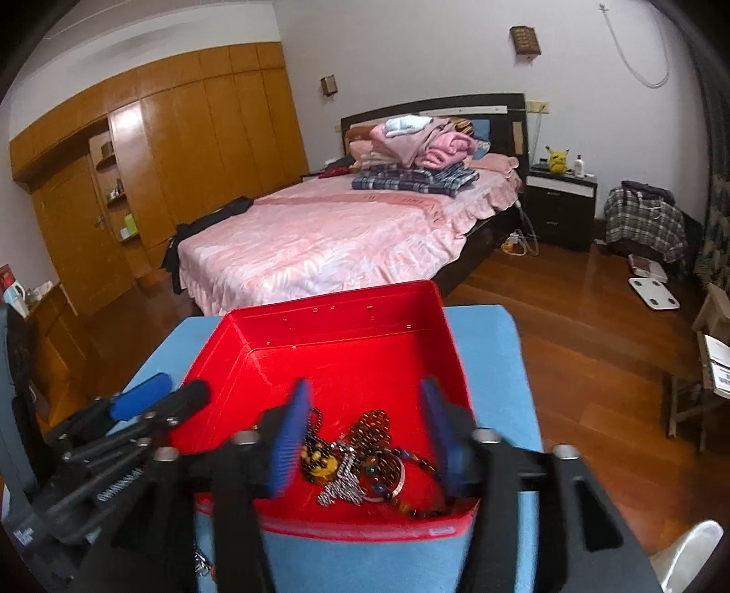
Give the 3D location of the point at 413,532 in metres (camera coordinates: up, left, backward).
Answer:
(-0.128, -0.028, -0.124)

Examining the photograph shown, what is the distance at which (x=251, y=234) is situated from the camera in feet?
3.442

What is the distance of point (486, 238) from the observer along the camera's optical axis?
1.388 m

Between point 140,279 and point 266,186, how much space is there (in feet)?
6.186

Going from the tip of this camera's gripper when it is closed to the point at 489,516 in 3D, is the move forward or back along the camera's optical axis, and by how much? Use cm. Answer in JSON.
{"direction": "back", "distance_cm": 8.4}

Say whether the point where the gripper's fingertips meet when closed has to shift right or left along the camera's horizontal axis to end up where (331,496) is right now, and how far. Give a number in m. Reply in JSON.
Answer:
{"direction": "left", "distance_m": 0.026}

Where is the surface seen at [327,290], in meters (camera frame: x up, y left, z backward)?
(0.056, 0.102, -0.751)

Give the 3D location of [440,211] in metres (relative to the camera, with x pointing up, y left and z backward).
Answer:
(0.403, -0.306, -1.057)

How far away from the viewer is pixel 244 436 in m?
0.077

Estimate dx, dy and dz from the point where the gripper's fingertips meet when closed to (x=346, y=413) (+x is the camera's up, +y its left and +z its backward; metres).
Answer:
(-0.060, 0.019, -0.122)

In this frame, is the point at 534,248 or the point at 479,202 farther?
the point at 534,248

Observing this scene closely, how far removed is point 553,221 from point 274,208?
5.539 feet

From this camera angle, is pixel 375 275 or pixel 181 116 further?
pixel 181 116

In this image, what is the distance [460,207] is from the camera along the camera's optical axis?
1.145 m

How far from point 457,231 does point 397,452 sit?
1104 mm

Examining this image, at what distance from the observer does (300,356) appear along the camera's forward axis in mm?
327

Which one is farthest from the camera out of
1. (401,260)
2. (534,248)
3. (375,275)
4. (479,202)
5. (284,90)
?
(284,90)

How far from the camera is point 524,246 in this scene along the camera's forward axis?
1496 millimetres

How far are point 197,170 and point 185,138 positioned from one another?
1.392ft

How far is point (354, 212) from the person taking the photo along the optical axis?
100.6 cm

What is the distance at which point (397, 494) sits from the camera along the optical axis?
6.85 inches

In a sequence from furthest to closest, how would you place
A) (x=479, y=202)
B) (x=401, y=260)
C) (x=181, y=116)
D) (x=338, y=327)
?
(x=181, y=116) → (x=479, y=202) → (x=401, y=260) → (x=338, y=327)

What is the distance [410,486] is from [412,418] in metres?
0.067

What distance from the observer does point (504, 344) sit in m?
0.286

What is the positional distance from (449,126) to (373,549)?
1.378 meters

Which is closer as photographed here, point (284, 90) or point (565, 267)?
point (565, 267)

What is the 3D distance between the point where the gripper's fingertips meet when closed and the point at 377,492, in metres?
0.110
